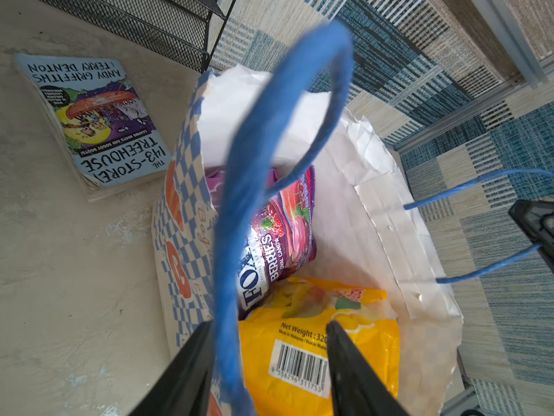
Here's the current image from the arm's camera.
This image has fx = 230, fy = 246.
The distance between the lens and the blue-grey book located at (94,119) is 32.1 cm.
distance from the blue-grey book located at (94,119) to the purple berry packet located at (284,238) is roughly 31.7 cm
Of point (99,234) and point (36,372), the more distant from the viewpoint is point (99,234).
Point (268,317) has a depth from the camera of 21.7 cm.
